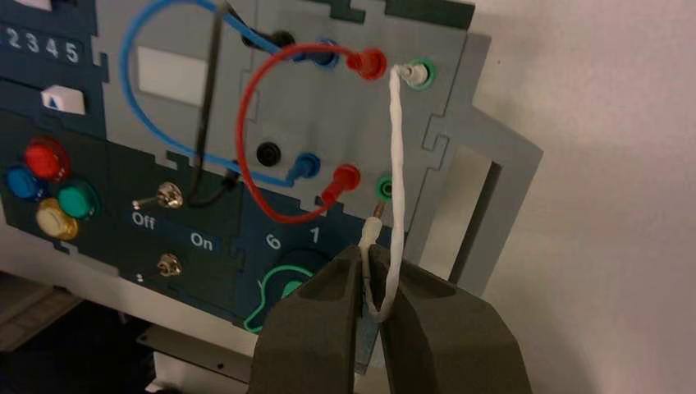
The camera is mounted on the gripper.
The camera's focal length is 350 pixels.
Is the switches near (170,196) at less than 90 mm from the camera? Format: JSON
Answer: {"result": false}
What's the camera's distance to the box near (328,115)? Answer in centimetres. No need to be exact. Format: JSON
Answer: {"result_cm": 18}
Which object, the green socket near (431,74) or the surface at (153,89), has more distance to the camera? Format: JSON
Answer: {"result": "surface at (153,89)"}
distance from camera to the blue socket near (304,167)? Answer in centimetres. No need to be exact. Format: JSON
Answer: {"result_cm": 18}
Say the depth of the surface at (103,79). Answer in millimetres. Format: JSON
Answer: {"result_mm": 209}
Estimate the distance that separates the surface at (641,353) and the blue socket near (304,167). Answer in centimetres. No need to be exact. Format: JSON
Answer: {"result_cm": 29}
